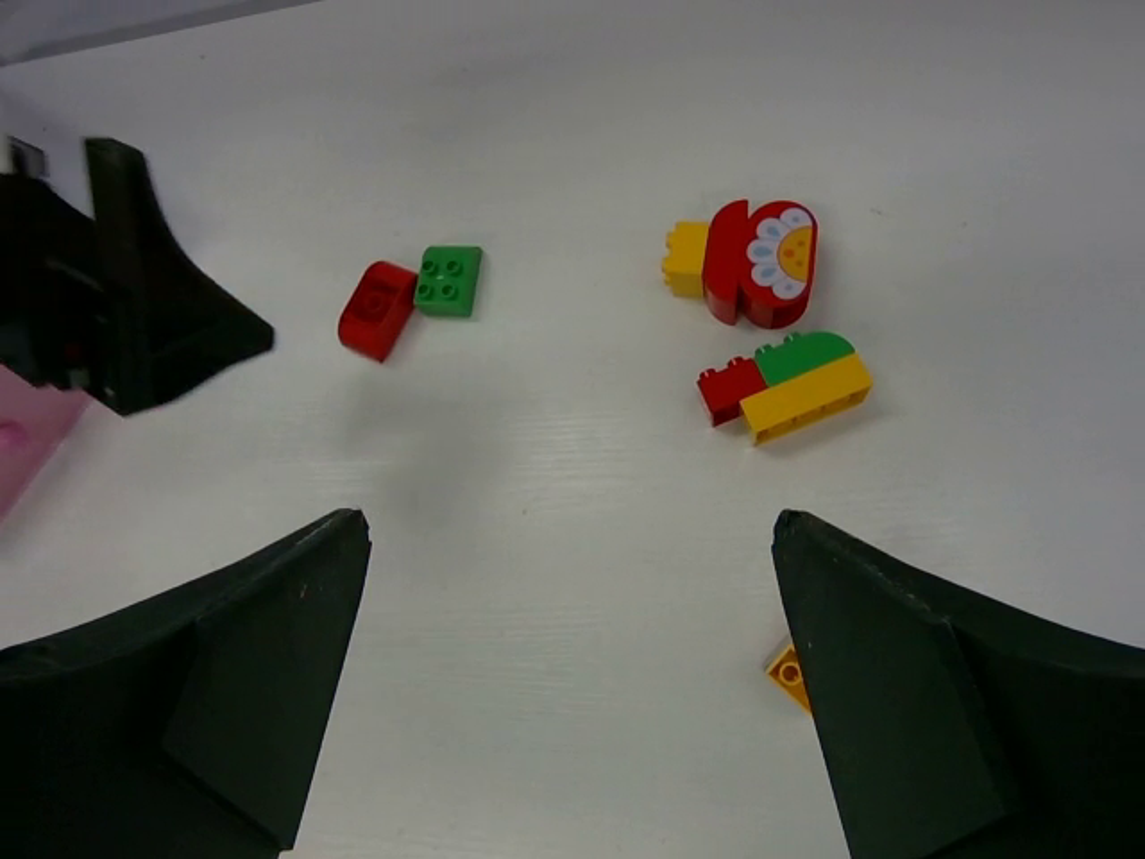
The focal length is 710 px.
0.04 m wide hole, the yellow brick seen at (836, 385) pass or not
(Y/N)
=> Y.
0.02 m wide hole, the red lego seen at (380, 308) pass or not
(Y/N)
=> N.
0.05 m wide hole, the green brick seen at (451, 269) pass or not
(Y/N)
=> Y.
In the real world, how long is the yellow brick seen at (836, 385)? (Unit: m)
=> 0.064 m.
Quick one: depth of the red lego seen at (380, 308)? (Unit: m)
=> 0.435 m.
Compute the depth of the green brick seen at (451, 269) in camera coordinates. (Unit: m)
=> 0.437 m.
